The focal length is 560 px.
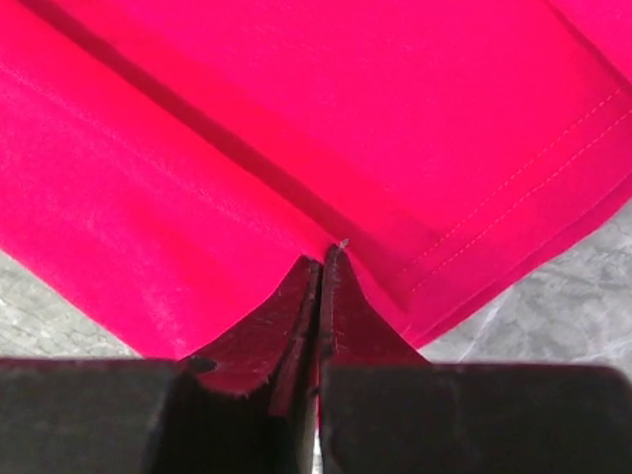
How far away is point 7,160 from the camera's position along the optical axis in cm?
16.9

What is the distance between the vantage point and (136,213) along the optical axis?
0.565 ft

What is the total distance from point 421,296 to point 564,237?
0.05 metres

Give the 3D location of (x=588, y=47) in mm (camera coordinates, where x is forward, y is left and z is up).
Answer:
(128, -66, 46)

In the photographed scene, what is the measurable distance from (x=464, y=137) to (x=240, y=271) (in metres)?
0.08

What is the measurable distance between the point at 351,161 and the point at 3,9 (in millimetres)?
102

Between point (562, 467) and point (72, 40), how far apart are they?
158 millimetres

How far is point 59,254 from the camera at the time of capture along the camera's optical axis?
0.18 meters

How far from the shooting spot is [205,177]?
161mm

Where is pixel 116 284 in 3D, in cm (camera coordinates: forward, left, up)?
(18.5, 6.5, -1.5)

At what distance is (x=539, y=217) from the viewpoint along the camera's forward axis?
0.495ft

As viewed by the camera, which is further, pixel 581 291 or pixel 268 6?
pixel 581 291

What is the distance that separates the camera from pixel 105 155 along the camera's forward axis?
164mm

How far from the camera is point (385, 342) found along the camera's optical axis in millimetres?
86

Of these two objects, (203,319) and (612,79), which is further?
(203,319)

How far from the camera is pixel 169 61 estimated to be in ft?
0.48

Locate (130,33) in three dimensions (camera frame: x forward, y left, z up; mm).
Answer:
(144, 49, 54)

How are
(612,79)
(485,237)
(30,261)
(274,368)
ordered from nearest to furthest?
1. (274,368)
2. (612,79)
3. (485,237)
4. (30,261)

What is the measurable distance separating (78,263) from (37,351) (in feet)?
0.16

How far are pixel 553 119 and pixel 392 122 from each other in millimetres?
41

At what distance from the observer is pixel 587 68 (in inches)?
5.14

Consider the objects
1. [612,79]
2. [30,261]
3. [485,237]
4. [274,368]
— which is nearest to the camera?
[274,368]

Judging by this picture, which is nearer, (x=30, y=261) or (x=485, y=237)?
(x=485, y=237)
